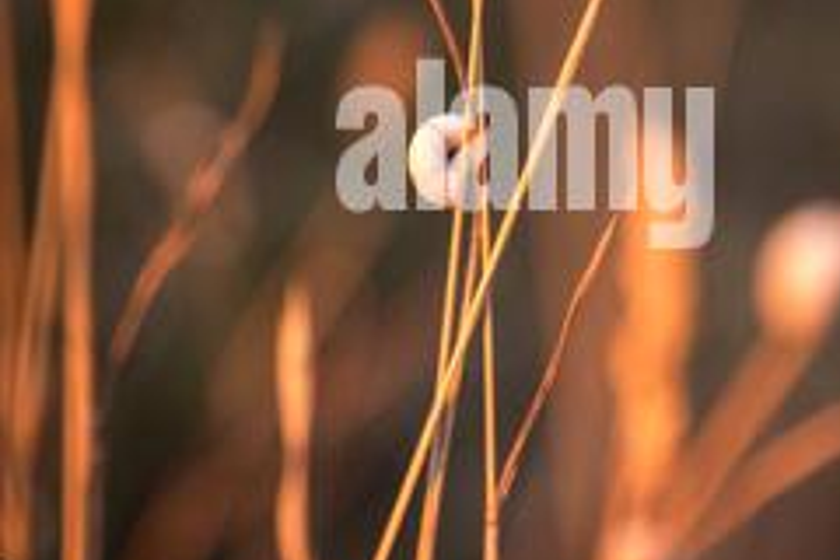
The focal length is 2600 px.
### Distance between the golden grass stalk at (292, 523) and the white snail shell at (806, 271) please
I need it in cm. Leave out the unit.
9.0

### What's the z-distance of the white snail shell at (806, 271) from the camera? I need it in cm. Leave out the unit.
29.0

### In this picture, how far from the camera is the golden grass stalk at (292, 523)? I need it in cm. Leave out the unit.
34.5

